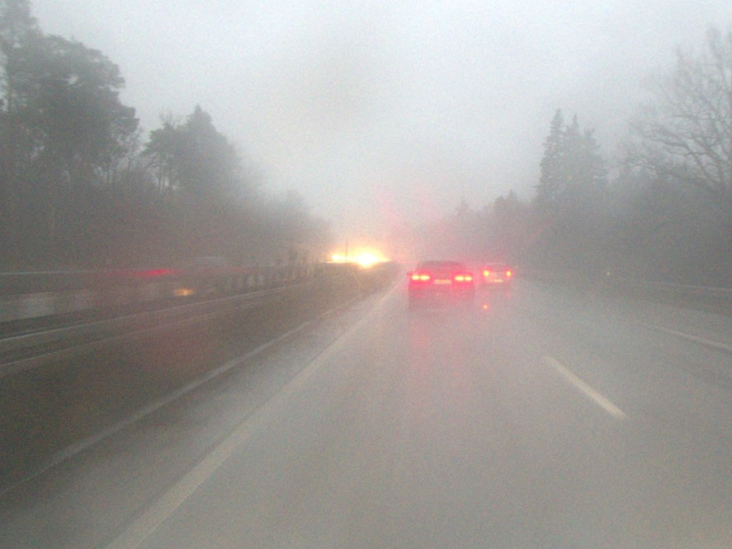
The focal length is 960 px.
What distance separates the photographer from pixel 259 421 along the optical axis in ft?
30.6

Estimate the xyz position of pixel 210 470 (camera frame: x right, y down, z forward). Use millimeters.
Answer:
(-1125, 1356, 7135)

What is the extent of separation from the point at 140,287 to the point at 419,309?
12.7m

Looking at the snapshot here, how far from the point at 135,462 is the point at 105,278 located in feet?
14.4

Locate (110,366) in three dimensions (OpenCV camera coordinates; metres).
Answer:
(-2.67, 0.93, 10.39)

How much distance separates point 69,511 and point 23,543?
2.18 feet

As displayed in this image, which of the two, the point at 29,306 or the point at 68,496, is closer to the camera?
the point at 68,496

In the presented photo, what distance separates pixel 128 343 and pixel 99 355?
2.35ft

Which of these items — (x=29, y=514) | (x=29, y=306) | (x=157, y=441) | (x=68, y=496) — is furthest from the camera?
(x=29, y=306)

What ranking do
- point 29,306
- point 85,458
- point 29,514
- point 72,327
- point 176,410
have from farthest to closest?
point 72,327, point 176,410, point 29,306, point 85,458, point 29,514

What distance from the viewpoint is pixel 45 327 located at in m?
10.6

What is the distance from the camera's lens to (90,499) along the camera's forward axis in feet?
21.4

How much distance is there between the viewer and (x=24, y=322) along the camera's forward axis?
9.38m

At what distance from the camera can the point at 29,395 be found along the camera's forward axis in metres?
7.88

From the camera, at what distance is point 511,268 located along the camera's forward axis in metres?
51.8

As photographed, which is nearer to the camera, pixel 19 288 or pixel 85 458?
pixel 85 458

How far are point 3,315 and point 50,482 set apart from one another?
126 inches

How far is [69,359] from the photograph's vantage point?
970 cm

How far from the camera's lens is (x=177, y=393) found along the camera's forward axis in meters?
10.2

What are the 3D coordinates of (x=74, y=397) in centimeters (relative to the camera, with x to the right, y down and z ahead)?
(-272, 109, 931)

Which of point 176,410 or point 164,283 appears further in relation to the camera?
point 164,283

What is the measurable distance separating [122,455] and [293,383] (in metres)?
4.29

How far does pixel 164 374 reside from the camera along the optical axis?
34.1 feet
